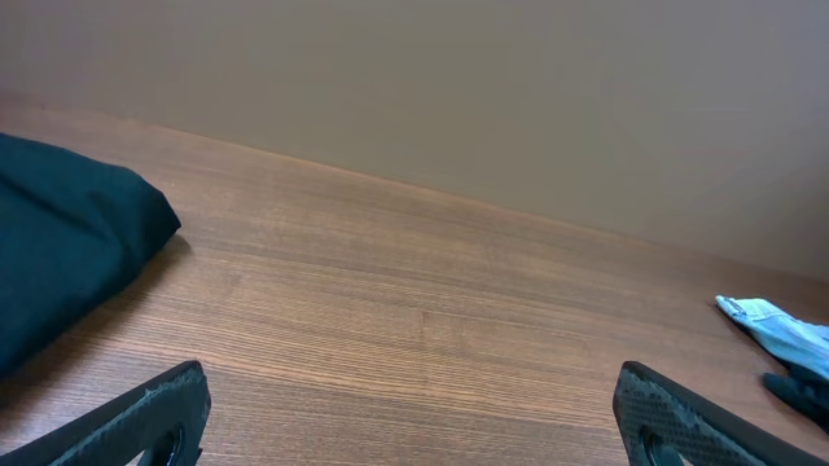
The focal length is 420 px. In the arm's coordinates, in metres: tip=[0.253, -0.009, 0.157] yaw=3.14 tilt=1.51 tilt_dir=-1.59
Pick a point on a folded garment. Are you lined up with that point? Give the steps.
Folded garment: at (65, 246)
Spot straight below the gripper: below the image
Gap right in the image ≈ -0.207 m
Gap up in the image ≈ 0.173 m
Image right, in the arm's axes = (cos(yaw), sin(yaw)) = (cos(3.14), sin(3.14)) = (-1.000, 0.002)
Image up, in the arm's axes = (-sin(yaw), cos(yaw)) = (-0.002, -1.000)
Move = gap right · image right + gap up · image up = -0.207 · (-1.000, 0.002) + 0.173 · (-0.002, -1.000) = (0.207, -0.173) m
Goal = tip + move = (0.253, -0.009) + (0.207, -0.173) = (0.460, -0.182) m
Distance to move = √(0.207² + (-0.173)²) = 0.270 m
Lined up (within 0.02 m)? 0.270 ≥ 0.02, so no
